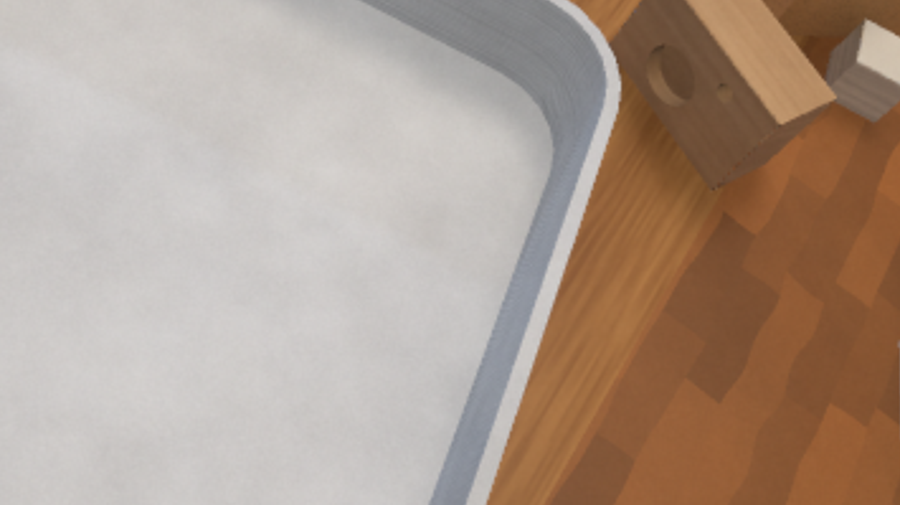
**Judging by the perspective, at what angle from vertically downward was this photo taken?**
33°.

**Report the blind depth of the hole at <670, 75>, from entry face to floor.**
6 millimeters.

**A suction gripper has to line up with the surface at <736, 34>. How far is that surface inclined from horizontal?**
0°.

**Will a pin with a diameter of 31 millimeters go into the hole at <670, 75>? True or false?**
False.

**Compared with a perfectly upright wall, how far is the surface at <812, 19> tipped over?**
0°.

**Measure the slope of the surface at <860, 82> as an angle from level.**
90°.

